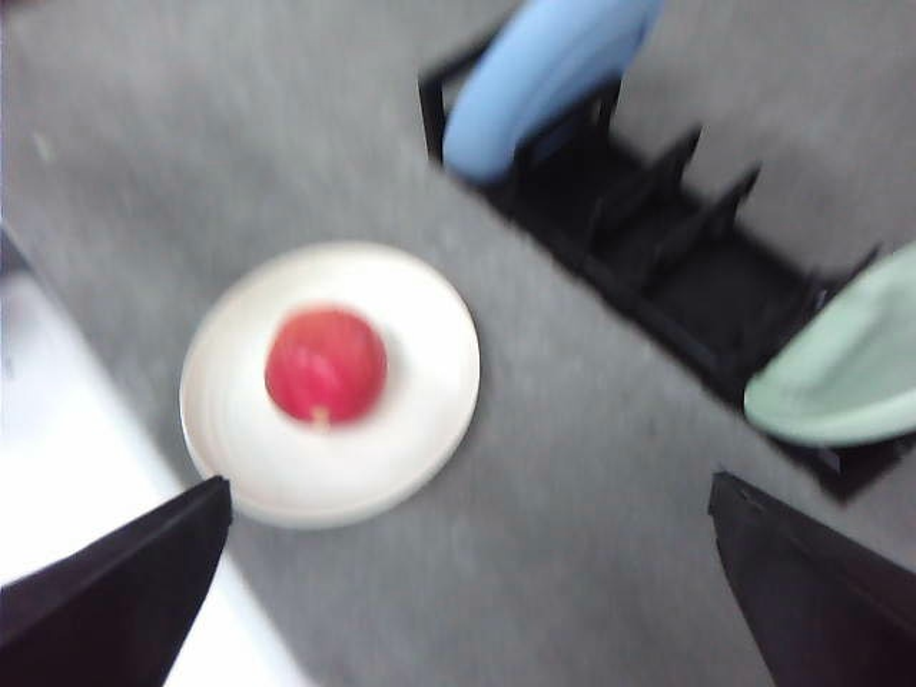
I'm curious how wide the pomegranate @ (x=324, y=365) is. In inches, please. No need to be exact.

Roughly 3 in.

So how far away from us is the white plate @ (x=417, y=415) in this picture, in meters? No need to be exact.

Roughly 0.44 m.

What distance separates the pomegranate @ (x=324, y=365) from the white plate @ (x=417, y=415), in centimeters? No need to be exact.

Roughly 9 cm.

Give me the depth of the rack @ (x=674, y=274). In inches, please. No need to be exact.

Roughly 19 in.

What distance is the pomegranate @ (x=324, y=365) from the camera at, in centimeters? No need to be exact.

Roughly 39 cm.

